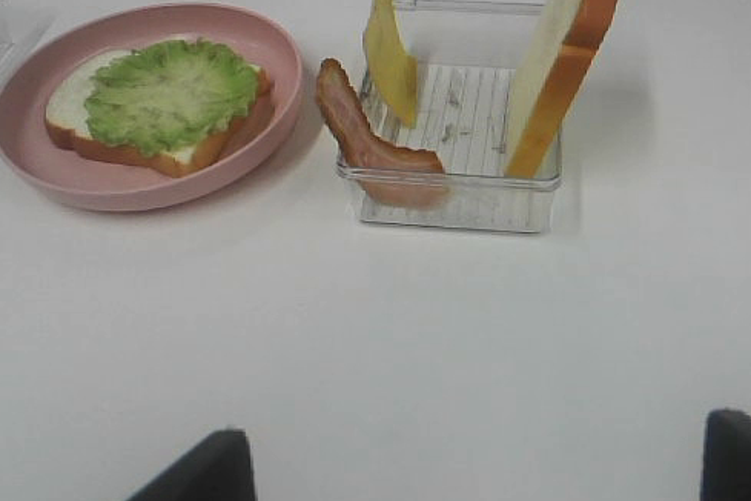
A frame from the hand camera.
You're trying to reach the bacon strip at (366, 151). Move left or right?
left
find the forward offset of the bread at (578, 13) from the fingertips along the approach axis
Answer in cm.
33.7 centimeters
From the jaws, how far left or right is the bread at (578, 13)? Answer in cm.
right 6.7 centimeters
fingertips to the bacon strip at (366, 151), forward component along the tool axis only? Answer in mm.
352 millimeters
